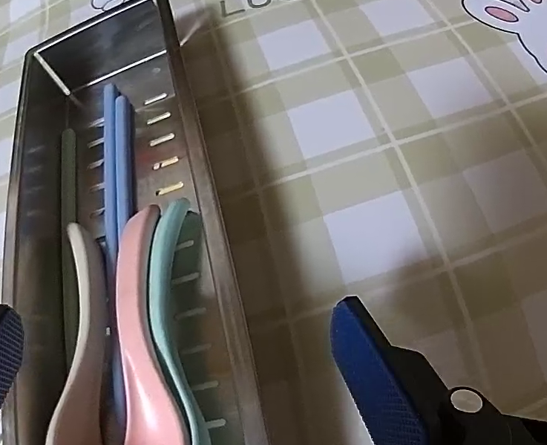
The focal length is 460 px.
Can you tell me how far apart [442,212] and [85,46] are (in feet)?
0.713

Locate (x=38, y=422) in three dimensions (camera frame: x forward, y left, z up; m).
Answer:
(0.146, 0.085, -0.078)

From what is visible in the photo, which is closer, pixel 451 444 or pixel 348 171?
pixel 451 444

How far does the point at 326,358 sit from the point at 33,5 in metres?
0.372

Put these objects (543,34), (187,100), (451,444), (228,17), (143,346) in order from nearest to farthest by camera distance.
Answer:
(451,444)
(143,346)
(187,100)
(543,34)
(228,17)

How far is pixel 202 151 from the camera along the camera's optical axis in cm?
17.3

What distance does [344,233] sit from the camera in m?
0.188

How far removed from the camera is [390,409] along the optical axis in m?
0.086

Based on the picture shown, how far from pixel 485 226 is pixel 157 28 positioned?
20.8cm

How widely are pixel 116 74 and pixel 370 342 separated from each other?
23.7 centimetres

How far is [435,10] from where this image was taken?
23.6 cm

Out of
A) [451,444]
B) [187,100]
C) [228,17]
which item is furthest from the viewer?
[228,17]

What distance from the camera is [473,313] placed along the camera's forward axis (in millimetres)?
162

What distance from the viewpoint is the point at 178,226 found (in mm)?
190

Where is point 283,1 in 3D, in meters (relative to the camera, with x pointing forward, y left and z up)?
(0.264, -0.011, 0.136)

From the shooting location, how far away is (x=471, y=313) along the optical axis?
0.533ft

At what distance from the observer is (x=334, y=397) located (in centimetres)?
16.0

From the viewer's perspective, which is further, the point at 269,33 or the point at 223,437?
the point at 269,33

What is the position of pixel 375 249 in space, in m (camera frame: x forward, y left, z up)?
(0.182, -0.041, -0.011)

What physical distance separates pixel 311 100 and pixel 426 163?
66 mm

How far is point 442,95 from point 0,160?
26.4 centimetres

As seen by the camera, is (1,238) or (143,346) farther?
(1,238)

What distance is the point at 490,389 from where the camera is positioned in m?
0.148
